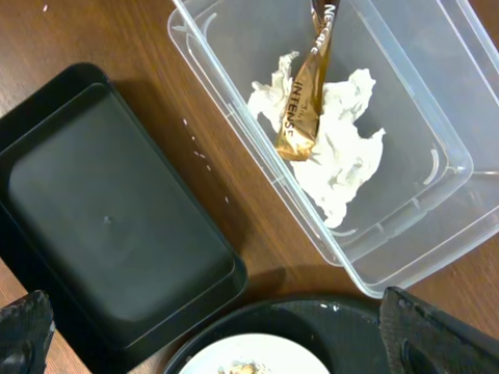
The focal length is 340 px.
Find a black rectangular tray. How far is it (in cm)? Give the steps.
Pixel: (76, 198)
Edge pixels: (11, 111), (179, 335)
Size in pixels = sqrt((179 - 11)^2 + (335 - 111)^2) = 280 px
Real size ≈ 28.1 cm
Depth = focal length * real size / size in pixels = 340 * 28.1 / 280 = 34.1 cm
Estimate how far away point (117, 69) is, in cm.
35.3
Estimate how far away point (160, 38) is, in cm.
35.2
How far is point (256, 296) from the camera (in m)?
0.37
